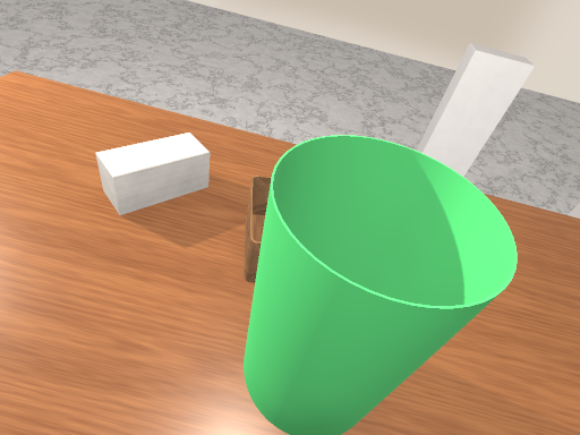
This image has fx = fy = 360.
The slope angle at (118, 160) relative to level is 0°.
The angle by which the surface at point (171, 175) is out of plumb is 0°.
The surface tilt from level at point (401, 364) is 88°.
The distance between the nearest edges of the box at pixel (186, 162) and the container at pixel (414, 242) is 7.4 in.
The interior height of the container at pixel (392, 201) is 7.3 in.
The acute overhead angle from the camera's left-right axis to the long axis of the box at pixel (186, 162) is 40°.
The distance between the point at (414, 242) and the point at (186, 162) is 10.5 in.
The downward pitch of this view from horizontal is 42°.
